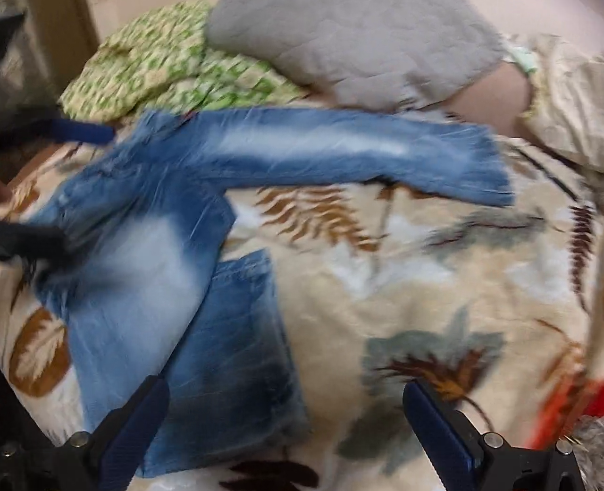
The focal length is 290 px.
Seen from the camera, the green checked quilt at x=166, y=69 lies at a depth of 473 millimeters.
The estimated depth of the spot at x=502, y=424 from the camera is 138 millimeters.
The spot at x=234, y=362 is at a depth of 177 millimeters.
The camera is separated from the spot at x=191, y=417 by 155 millimeters.
